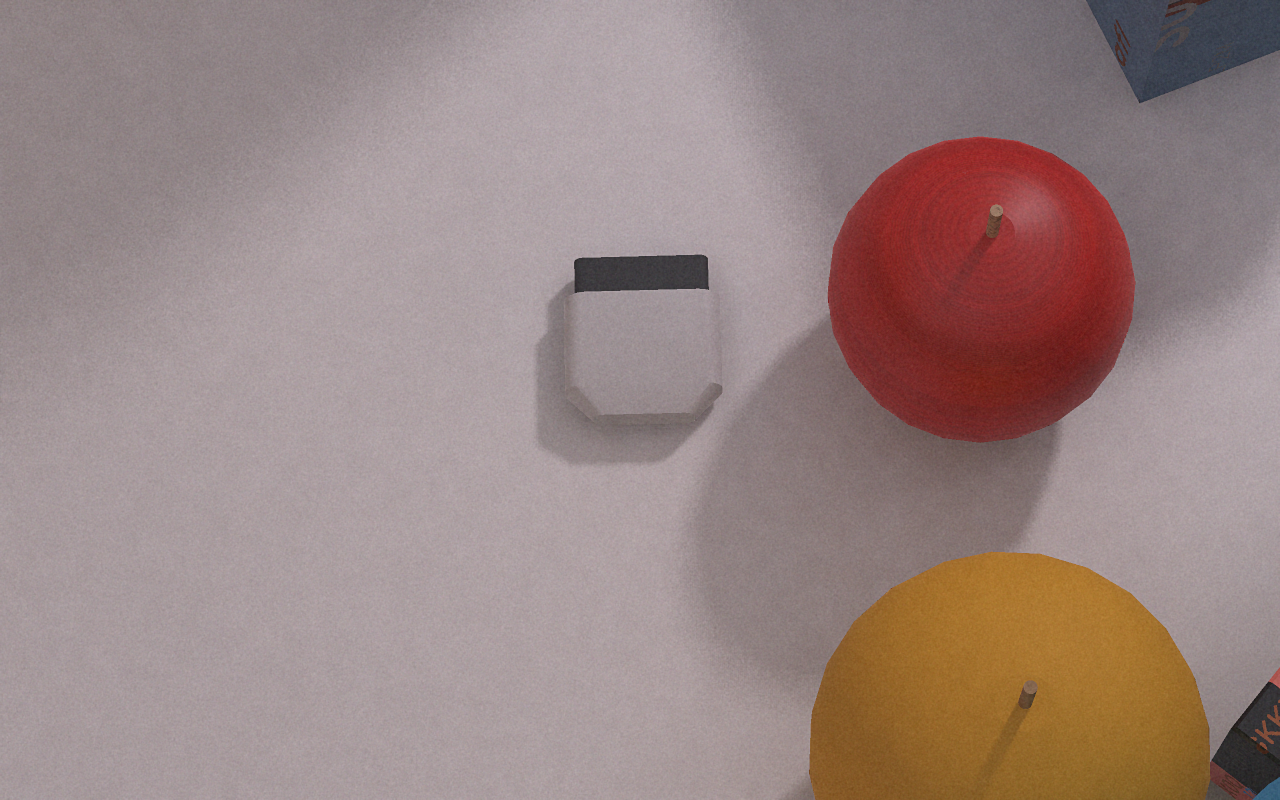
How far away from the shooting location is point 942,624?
0.560 m

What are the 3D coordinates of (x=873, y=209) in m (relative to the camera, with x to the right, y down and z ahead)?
(0.046, -0.038, 0.609)

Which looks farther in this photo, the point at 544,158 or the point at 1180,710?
the point at 544,158

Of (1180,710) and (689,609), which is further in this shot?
(689,609)

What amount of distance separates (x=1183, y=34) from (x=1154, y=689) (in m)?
0.156

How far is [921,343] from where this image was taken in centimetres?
59.8

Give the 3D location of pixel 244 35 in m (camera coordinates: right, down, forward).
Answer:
(-0.087, -0.081, 0.679)

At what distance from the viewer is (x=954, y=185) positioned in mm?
601

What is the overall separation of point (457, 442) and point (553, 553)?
32 millimetres

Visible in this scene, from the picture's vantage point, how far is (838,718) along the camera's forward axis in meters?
0.566

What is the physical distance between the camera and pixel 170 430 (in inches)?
25.42

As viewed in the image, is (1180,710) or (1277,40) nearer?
(1180,710)

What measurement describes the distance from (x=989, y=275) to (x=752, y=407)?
0.072 metres

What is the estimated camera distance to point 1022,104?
66.8 cm

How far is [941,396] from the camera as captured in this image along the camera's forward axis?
23.72 inches

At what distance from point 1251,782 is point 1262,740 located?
20mm

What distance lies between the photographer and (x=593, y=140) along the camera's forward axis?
668mm

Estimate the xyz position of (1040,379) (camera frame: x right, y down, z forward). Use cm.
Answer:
(7.8, -0.4, 60.0)

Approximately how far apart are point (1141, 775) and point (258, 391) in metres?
0.209

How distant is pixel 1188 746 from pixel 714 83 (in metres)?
0.193

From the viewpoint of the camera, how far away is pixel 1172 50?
0.647 meters
